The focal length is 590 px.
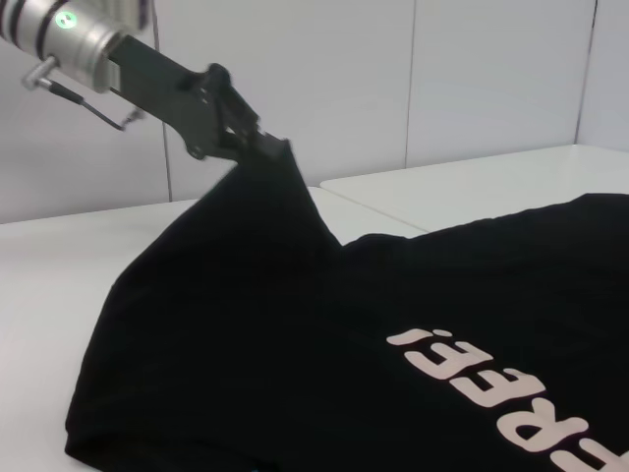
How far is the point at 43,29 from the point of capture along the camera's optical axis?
1.623ft

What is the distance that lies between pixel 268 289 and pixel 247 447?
196mm

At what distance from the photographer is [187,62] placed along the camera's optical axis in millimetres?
759

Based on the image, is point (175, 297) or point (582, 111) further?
point (582, 111)

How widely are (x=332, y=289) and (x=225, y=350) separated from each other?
124 mm

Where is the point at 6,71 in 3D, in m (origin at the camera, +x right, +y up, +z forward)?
(-0.348, 0.184, 0.666)

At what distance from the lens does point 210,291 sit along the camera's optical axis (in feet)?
1.581

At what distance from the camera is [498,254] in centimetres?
58.1

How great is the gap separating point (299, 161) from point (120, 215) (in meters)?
0.277

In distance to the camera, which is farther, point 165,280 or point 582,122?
point 582,122

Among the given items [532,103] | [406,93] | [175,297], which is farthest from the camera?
[532,103]

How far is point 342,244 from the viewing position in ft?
2.044

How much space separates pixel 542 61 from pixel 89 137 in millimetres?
773

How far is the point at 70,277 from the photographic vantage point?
54.5 centimetres

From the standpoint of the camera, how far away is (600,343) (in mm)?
420

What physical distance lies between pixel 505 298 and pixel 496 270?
5.8 cm

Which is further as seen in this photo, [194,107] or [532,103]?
[532,103]

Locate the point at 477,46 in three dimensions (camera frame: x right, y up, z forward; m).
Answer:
(0.256, 0.311, 0.981)

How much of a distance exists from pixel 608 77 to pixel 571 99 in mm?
72

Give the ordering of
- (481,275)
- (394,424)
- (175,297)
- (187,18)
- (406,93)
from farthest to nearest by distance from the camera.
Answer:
(406,93) → (187,18) → (481,275) → (175,297) → (394,424)

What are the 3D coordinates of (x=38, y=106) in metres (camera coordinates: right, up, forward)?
(-0.325, 0.150, 0.693)

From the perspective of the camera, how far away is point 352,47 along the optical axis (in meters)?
0.868

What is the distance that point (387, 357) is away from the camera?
396 mm
